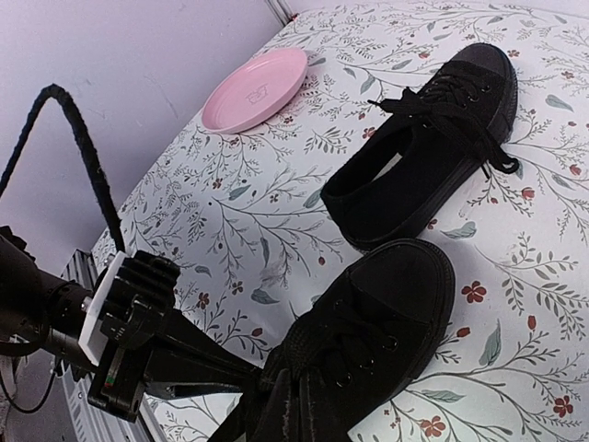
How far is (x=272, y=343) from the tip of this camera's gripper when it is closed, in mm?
166

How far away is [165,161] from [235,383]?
1.511 feet

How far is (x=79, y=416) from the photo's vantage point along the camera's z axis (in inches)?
12.22

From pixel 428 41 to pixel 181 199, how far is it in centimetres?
41.3

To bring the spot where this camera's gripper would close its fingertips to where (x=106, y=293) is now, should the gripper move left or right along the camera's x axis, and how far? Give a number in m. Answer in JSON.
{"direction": "left", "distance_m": 0.073}

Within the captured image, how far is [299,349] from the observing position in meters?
0.190

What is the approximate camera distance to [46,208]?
1.644 feet

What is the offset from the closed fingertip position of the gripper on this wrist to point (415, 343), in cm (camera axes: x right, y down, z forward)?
(6.8, 2.0, 6.9)

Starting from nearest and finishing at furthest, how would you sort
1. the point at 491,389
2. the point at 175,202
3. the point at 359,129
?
the point at 491,389 < the point at 359,129 < the point at 175,202

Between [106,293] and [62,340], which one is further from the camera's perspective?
[62,340]

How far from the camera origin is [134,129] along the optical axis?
57.3cm

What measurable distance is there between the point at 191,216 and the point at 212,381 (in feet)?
0.866

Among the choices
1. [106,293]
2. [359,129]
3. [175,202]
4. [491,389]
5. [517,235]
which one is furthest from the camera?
[175,202]

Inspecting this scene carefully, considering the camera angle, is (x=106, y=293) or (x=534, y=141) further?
(x=534, y=141)

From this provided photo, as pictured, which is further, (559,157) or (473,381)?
(559,157)

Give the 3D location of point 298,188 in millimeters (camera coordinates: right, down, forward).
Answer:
(3, -32, 328)

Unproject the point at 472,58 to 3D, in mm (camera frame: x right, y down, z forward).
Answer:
(168, -152, 238)

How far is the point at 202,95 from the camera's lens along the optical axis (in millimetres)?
640

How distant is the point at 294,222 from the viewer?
306mm

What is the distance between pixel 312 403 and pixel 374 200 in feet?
0.523

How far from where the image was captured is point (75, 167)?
51.7cm

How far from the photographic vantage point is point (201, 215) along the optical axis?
1.277 feet

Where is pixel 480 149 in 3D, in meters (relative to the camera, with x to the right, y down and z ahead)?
(0.147, -0.055, 0.216)

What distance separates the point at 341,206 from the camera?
0.203 m

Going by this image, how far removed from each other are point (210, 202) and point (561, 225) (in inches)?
14.92

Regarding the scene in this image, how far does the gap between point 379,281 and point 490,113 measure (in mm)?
170

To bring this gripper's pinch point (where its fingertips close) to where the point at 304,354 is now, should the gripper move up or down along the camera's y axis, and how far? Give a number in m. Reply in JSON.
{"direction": "down", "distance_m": 0.032}
